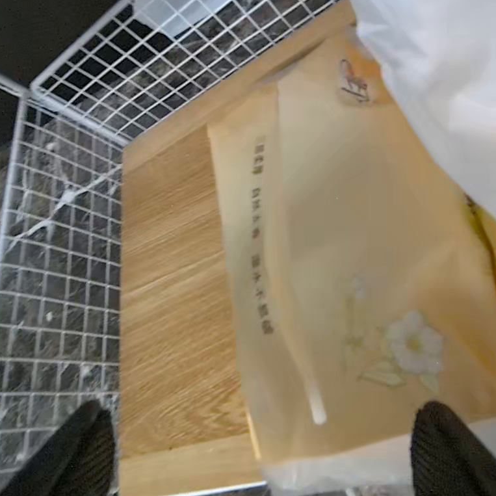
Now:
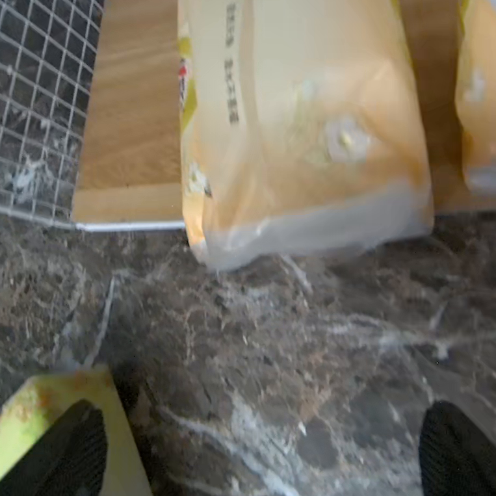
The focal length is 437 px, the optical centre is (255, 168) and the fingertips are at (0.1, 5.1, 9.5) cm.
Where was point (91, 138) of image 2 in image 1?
[126, 392]
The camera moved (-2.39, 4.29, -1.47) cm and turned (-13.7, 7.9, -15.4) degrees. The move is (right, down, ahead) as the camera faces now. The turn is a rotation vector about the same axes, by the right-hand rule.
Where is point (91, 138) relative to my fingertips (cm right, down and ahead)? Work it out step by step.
In image 1: (126, 392)
Lens distortion: small, but non-square pixels can throw off triangulation
Estimated depth: about 24.0 cm
Right of the camera = (x - centre x) * depth / focal length = (91 - 255) * 24.0 / 437 = -9.0 cm
Down from the camera = (y - centre y) * depth / focal length = (138 - 168) * 24.0 / 437 = -1.6 cm
Offset = (right, down, depth) - fingertips = (-9.0, -1.6, 24.0) - (0.1, 5.1, 9.5) = (-9.1, -6.7, 14.5) cm
Between the fingers? no
